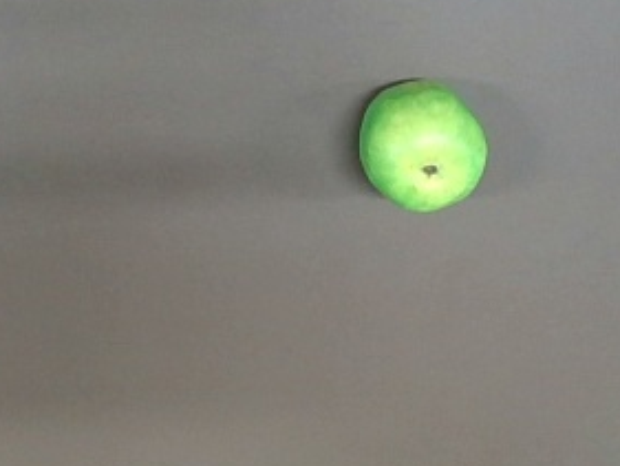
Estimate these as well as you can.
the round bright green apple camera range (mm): 507
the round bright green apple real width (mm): 81
